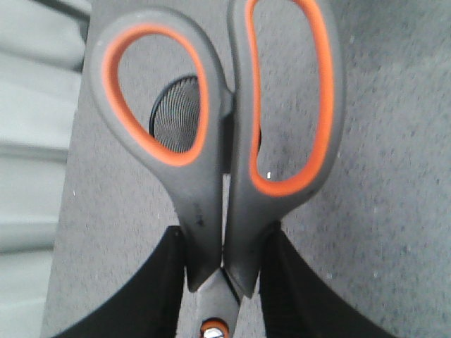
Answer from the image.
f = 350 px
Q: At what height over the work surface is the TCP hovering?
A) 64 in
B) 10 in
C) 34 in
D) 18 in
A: B) 10 in
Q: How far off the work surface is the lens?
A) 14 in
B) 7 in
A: A) 14 in
